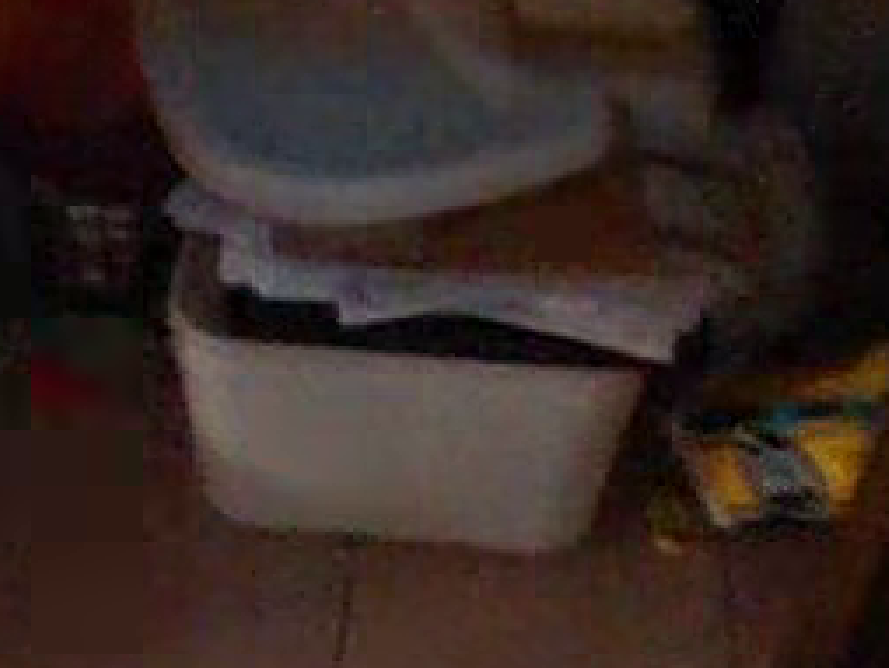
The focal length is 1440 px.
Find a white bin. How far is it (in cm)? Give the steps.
Position in the image: (404, 400)
Edges: (176, 364), (599, 489)
Size in pixels = sqrt((599 - 176)^2 + (489 - 364)^2) = 441 px
Actual size ≈ 29.0 cm
Distance = focal length * actual size / size in pixels = 1440 * 29.0 / 441 = 94.7 cm
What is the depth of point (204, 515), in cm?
101.4
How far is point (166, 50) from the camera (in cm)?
97.4
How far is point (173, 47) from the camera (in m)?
0.975
